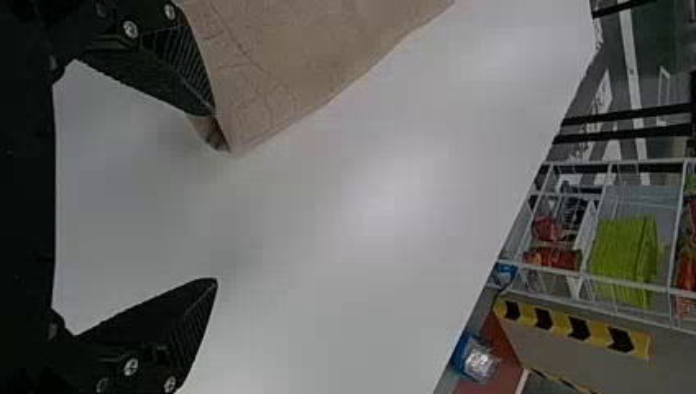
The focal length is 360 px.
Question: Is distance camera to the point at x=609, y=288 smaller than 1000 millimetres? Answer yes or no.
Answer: no

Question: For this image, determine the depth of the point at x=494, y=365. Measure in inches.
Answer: The camera is 83.9 inches from the point at x=494, y=365.

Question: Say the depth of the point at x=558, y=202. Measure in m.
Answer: Close to 2.133 metres.

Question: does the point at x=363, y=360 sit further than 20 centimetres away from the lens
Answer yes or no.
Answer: yes

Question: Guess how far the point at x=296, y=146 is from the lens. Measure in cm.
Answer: 33.8 centimetres, roughly.

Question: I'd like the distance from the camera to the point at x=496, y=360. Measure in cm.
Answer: Its depth is about 206.3 centimetres.

